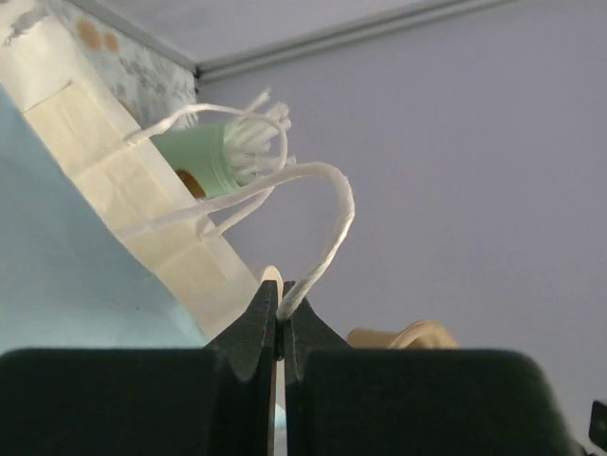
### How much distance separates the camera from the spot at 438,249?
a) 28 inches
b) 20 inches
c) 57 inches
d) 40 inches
a

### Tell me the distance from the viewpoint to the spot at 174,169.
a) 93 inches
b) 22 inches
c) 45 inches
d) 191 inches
b

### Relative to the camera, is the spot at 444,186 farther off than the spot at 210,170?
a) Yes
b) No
a

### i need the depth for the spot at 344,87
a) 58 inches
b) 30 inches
b

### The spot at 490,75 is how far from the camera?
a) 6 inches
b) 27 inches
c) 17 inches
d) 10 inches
b

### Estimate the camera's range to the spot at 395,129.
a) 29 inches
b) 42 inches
a

